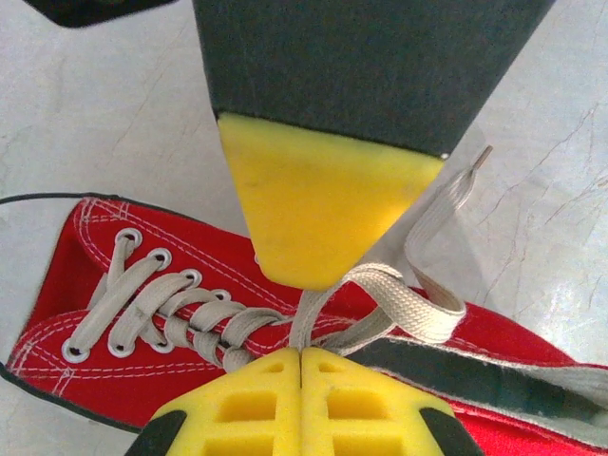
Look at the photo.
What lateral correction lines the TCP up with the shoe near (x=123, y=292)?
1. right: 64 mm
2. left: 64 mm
2

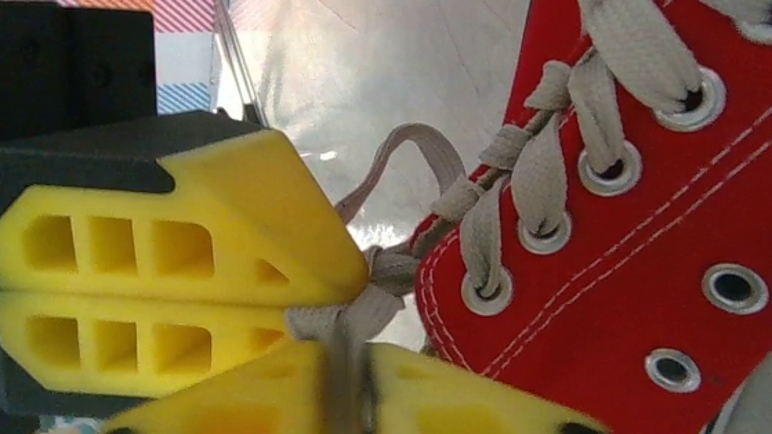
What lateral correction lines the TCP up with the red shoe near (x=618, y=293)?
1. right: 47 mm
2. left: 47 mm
1

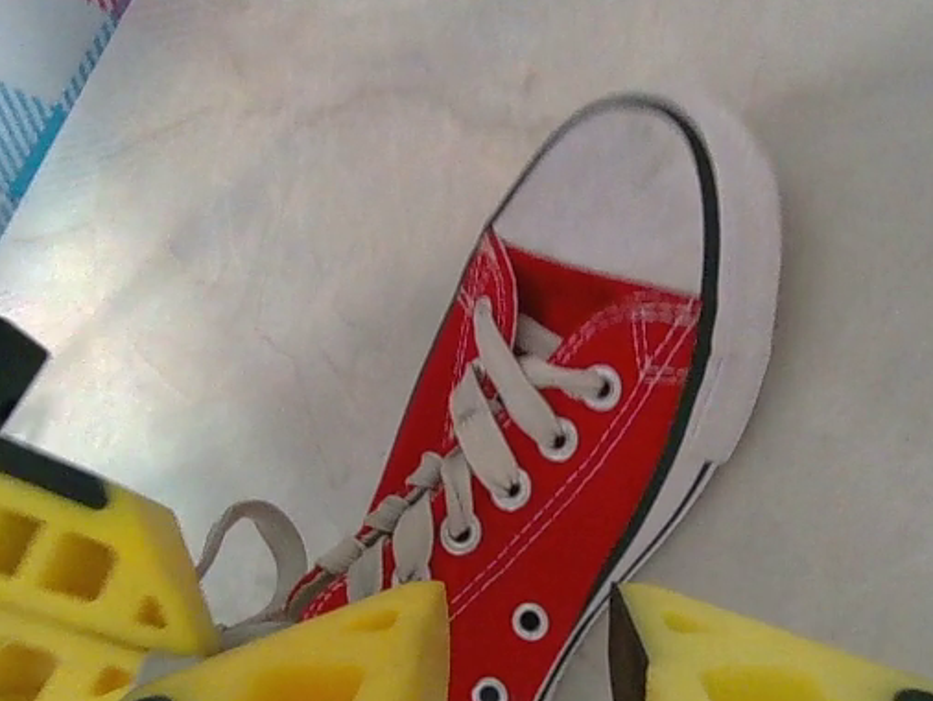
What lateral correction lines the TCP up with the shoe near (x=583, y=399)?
right: 13 mm

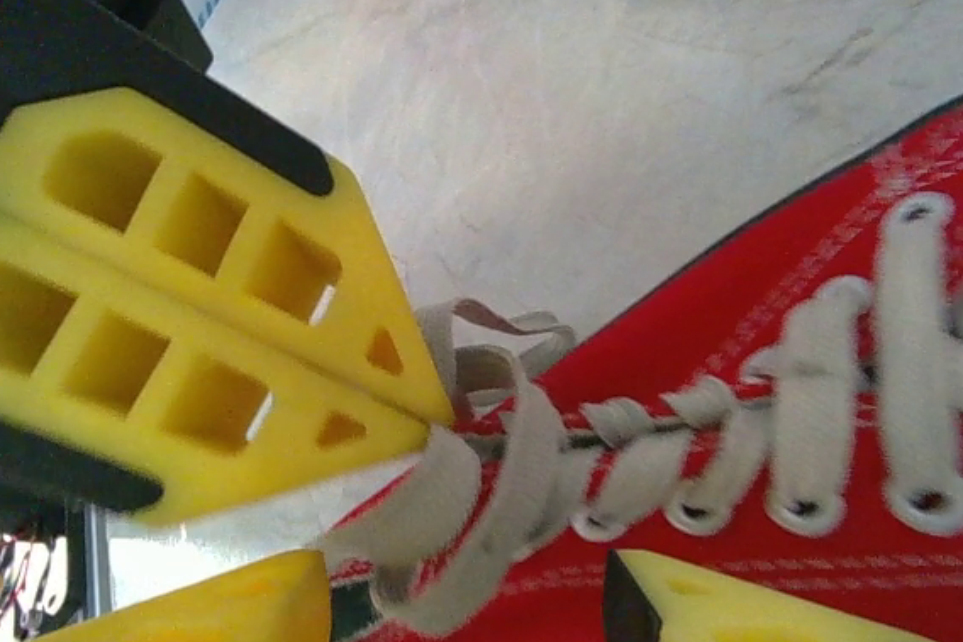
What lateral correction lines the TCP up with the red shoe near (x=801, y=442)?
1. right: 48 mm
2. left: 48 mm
1

